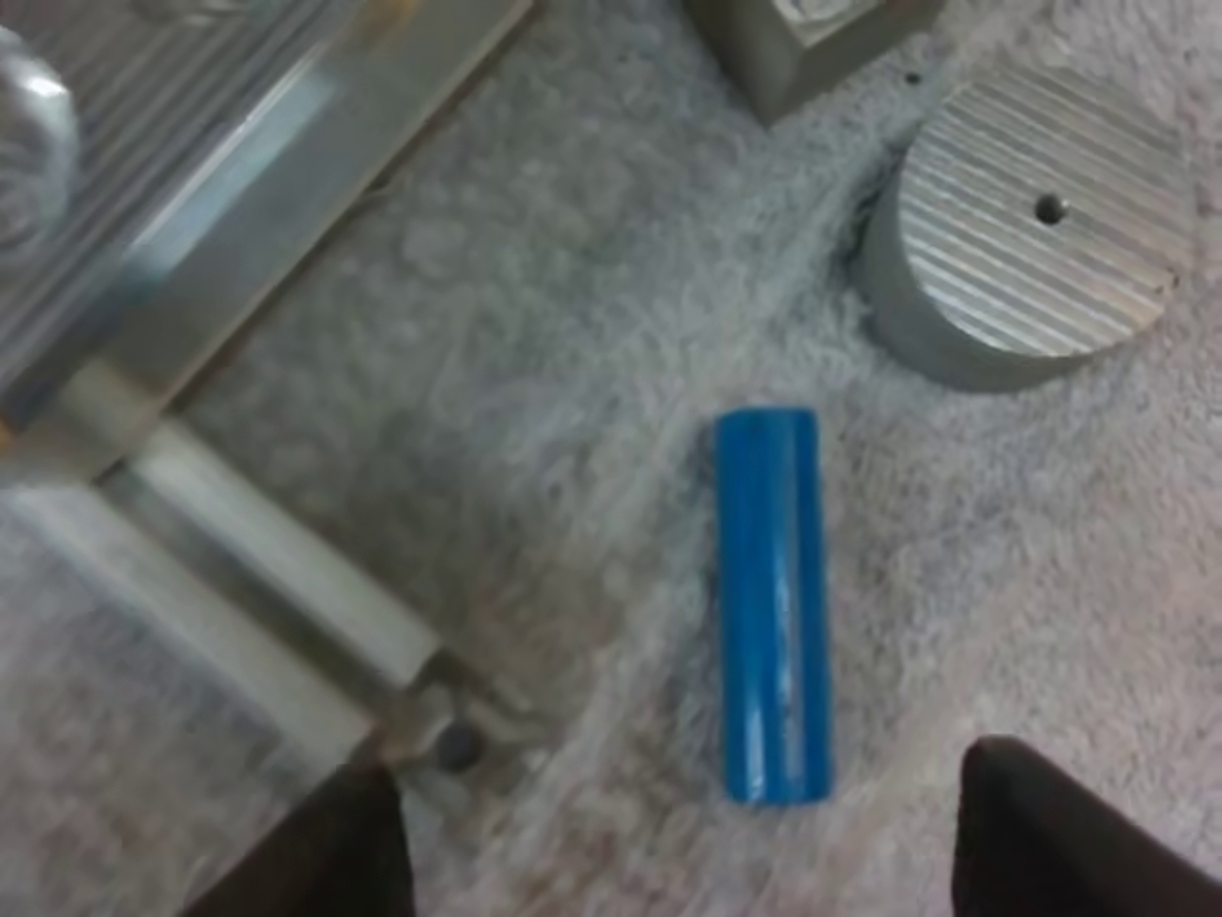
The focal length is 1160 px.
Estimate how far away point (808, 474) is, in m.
0.196
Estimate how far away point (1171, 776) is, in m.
0.206
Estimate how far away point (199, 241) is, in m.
0.161
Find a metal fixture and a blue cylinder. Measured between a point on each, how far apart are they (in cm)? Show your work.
Metal fixture: pixel (1028, 237), depth ≈ 18.9 cm
Blue cylinder: pixel (770, 514), depth ≈ 19.3 cm
Offset across the image ≈ 6.1 cm
Depth offset = 19.3 − 18.9 = 0.4 cm
Total distance = √(offset across the image² + depth offset²) = √(6.1² + 0.4²) = 6.1 cm
